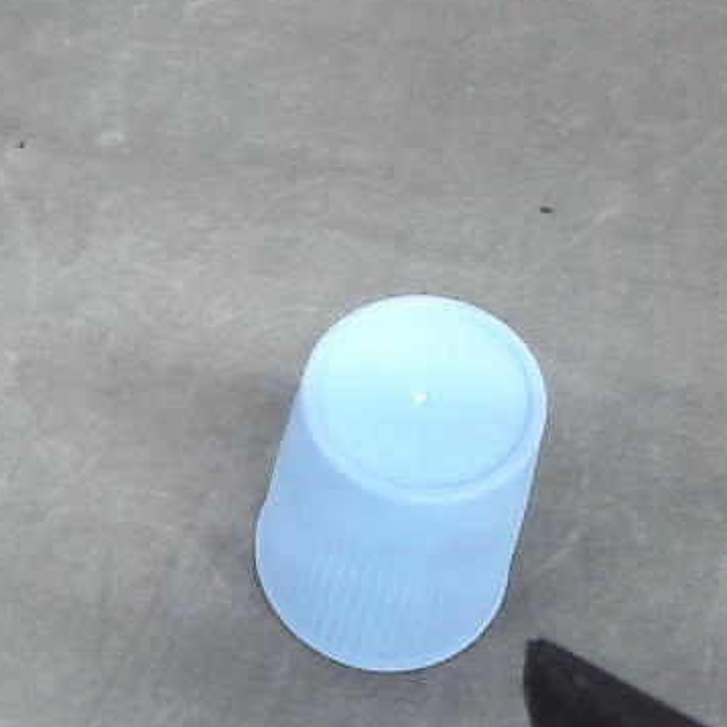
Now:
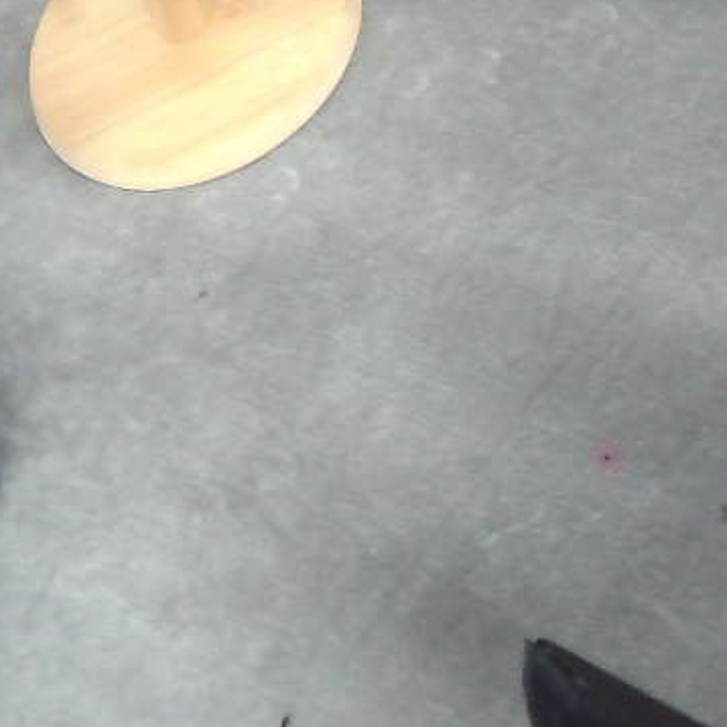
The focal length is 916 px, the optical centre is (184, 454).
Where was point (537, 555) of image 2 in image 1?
out of view
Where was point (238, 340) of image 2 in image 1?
out of view
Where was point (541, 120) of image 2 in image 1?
[62, 420]
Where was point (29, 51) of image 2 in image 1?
out of view
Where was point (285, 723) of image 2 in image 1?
out of view
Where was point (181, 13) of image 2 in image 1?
out of view
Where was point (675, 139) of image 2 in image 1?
[181, 430]
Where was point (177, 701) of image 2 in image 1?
out of view
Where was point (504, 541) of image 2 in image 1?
out of view
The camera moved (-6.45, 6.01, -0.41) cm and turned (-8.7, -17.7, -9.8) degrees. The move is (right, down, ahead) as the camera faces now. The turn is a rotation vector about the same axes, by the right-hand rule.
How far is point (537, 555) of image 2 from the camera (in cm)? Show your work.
In image 1: out of view, so can't triangulate
Depth ≈ 28.9 cm
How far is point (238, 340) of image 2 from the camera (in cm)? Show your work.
In image 1: out of view, so can't triangulate
Depth ≈ 34.9 cm
